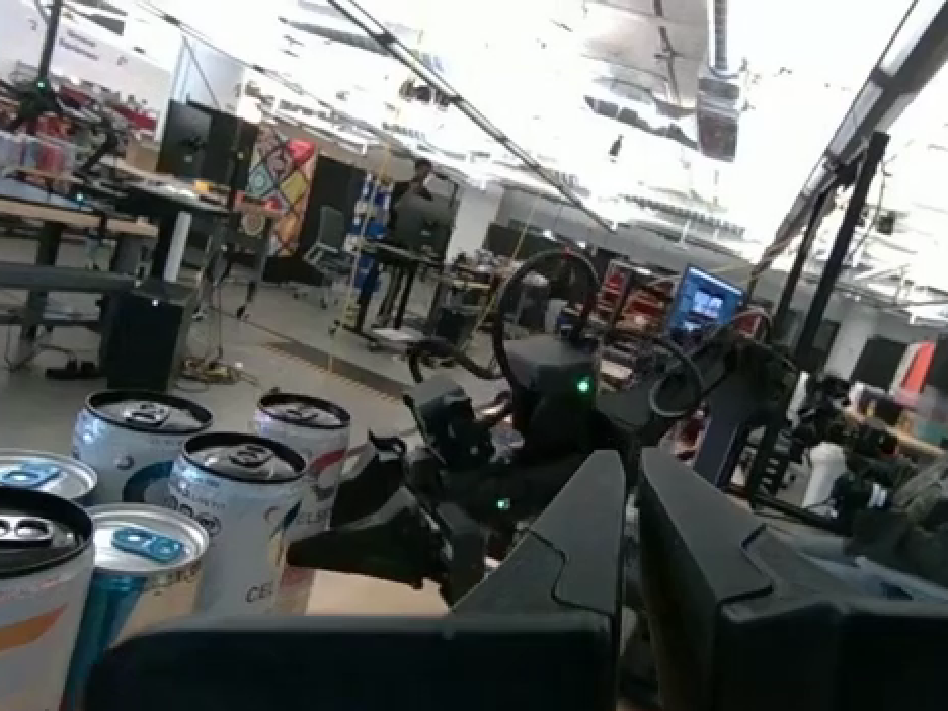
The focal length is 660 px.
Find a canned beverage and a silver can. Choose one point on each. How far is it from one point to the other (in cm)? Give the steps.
Canned beverage: at (240, 472), depth ≈ 28.4 cm
Silver can: at (136, 424), depth ≈ 29.6 cm
Difference in the image plane ≈ 5.7 cm
Depth difference = 29.6 - 28.4 = 1.2 cm
Straight-line distance = √(difference in the image plane² + depth difference²) = √(5.7² + 1.2²) = 5.8 cm
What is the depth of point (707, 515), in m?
0.079
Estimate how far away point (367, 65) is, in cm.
514.3
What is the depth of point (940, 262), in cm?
473.2
